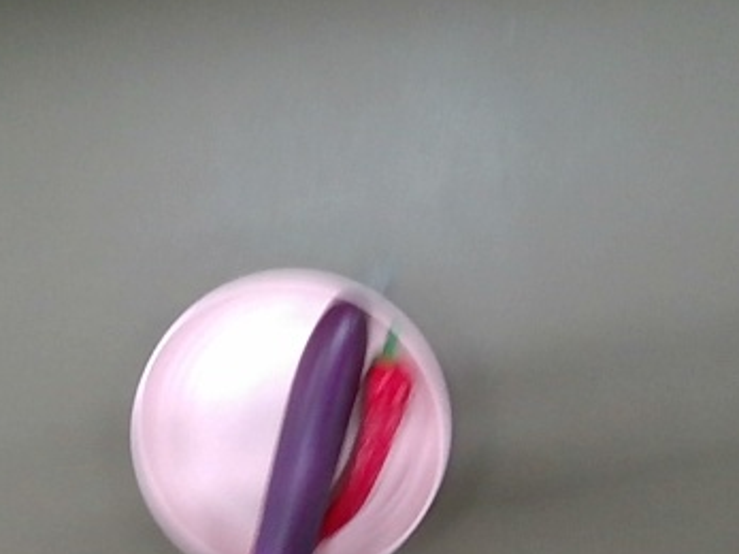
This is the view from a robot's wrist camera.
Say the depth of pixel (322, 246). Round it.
Approx. 53 centimeters.
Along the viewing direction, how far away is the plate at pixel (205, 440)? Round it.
Approx. 52 centimeters.
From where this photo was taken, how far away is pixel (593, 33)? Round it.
Approx. 52 centimeters.
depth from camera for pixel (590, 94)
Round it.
Approx. 52 centimeters.
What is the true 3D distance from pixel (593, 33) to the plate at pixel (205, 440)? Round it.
Approx. 35 centimeters.
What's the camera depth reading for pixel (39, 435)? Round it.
Approx. 53 centimeters.
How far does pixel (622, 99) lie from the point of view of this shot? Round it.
Approx. 52 centimeters.
